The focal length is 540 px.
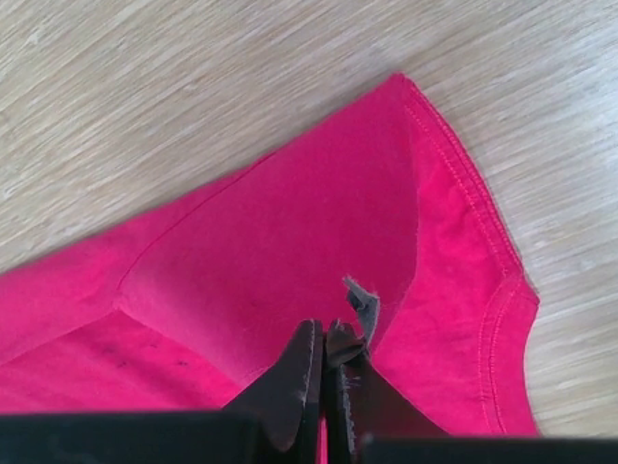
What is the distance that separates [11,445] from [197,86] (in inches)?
11.40

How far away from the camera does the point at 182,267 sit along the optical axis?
13.24 inches

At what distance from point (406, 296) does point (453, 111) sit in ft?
0.347

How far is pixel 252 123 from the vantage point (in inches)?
11.93

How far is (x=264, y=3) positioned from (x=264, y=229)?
119 mm

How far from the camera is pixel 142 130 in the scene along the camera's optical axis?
1.058 ft

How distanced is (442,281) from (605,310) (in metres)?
0.090

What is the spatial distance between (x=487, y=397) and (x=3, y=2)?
0.364 metres

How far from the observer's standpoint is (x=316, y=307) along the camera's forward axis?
1.061 ft

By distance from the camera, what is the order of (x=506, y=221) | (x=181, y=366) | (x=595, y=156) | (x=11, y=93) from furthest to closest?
(x=181, y=366), (x=11, y=93), (x=506, y=221), (x=595, y=156)

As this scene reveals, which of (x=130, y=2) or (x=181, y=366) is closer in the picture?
(x=130, y=2)

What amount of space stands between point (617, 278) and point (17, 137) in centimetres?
36.5

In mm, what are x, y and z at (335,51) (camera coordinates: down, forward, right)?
(-92, 279, 14)

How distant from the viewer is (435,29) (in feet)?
0.861

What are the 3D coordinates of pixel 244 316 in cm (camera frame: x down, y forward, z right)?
(5.4, 33.7, -4.1)

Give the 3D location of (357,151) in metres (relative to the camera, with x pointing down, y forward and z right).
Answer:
(-0.042, 0.285, 0.026)

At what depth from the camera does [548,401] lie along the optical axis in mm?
308

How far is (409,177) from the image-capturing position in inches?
11.12

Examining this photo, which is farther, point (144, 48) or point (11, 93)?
point (11, 93)

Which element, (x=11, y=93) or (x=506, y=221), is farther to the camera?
(x=11, y=93)

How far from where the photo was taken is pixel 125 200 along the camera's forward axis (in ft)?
1.121

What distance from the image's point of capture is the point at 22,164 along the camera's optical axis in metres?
0.353

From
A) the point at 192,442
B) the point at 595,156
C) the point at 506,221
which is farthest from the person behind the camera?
the point at 506,221
